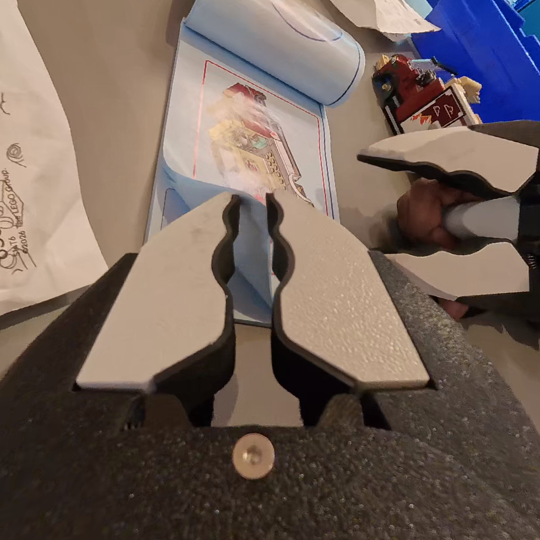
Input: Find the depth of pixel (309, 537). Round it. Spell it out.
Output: Five centimetres
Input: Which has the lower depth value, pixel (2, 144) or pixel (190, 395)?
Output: Pixel (190, 395)
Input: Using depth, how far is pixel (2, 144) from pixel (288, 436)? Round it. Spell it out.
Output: Twelve centimetres
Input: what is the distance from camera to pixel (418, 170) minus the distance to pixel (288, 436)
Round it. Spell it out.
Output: Twelve centimetres
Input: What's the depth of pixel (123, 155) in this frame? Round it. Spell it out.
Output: Sixteen centimetres
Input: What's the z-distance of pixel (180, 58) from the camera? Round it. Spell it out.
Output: Twenty centimetres
